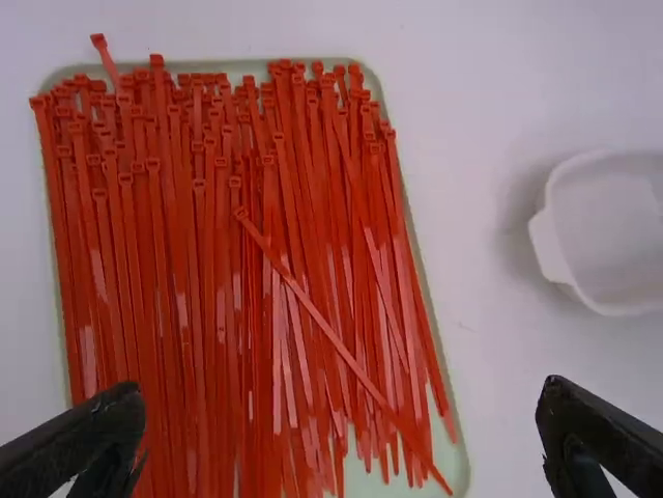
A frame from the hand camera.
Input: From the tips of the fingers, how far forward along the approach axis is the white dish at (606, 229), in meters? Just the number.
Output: 0.294
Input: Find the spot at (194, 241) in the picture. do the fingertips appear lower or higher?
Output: Lower
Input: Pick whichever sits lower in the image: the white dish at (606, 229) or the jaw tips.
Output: The jaw tips
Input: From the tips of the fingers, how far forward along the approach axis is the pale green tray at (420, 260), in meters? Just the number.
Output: 0.232
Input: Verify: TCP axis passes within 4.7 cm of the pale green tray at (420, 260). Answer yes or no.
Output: No
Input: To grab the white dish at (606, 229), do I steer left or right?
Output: right
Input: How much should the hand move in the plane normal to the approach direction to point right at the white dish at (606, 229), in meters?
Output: right: 0.261, down: 0.081
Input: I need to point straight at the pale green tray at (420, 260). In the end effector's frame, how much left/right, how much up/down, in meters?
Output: right: 0.066, down: 0.083
